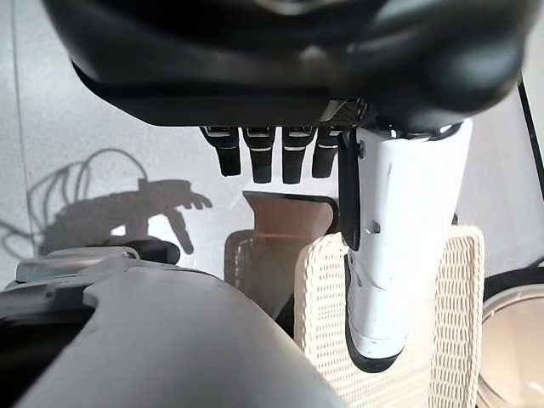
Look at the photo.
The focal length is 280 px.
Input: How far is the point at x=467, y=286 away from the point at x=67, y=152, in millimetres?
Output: 740 mm
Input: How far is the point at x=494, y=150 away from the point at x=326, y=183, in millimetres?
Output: 894 mm
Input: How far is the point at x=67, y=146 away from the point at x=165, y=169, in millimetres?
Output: 174 mm
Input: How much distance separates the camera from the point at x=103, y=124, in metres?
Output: 0.555 m
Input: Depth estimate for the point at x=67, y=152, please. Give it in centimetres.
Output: 52.4 cm
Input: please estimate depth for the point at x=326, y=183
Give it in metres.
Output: 0.816 m
